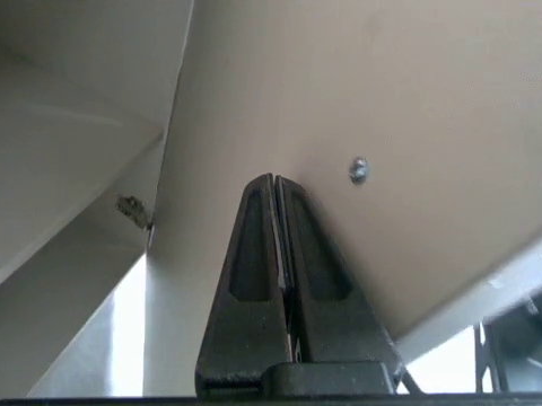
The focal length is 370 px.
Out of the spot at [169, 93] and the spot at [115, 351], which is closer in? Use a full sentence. In the depth comparison of the spot at [169, 93] and the spot at [115, 351], the closer one is the spot at [169, 93].
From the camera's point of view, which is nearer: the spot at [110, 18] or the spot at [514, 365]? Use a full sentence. Comparing how far the spot at [110, 18] and the spot at [514, 365] are from the camera, the nearer is the spot at [514, 365].
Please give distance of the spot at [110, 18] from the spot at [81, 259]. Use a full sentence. The Euclidean distance from the spot at [110, 18] to the spot at [81, 259] measures 37.3 centimetres.
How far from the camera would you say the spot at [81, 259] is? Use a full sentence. The camera is separated from the spot at [81, 259] by 58.8 centimetres.
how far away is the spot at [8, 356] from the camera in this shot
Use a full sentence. Seen from the camera, the spot at [8, 356] lies at a depth of 45.0 centimetres.
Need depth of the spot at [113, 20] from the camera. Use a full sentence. The spot at [113, 20] is at a depth of 43.6 centimetres.
